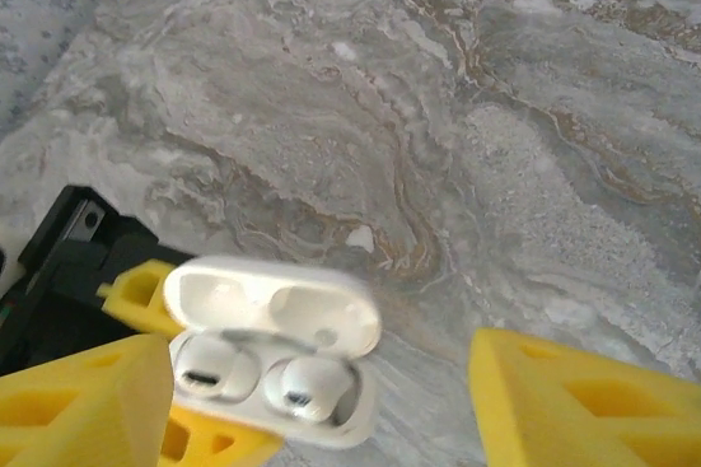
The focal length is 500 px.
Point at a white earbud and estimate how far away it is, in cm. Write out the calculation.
Pixel: (213, 369)
Endpoints: (178, 352), (252, 389)
Size in the image = sqrt((252 - 178)**2 + (389 - 352)**2) = 83 px
True size ~ 2.1 cm
Distance from the camera = focal length * true size / size in the image = 500 * 2.1 / 83 = 12.7 cm
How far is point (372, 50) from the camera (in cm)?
42.4
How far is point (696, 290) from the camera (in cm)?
24.9
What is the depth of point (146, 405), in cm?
8.3
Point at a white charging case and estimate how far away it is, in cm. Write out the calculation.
Pixel: (280, 309)
Endpoints: (262, 428), (280, 262)
Size in the image = sqrt((280 - 262)**2 + (428 - 262)**2) = 167 px
True size ~ 4.1 cm
Distance from the camera = focal length * true size / size in the image = 500 * 4.1 / 167 = 12.3 cm
